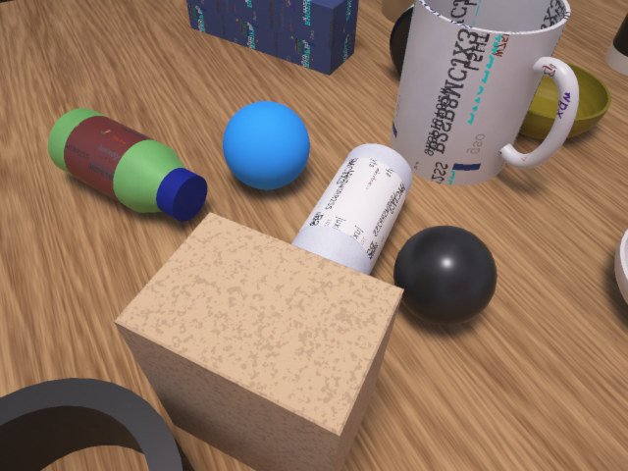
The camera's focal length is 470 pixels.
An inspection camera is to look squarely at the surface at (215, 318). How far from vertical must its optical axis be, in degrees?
0

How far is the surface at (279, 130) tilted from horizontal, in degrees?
35

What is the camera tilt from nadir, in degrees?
40

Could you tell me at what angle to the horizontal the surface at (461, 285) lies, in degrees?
48

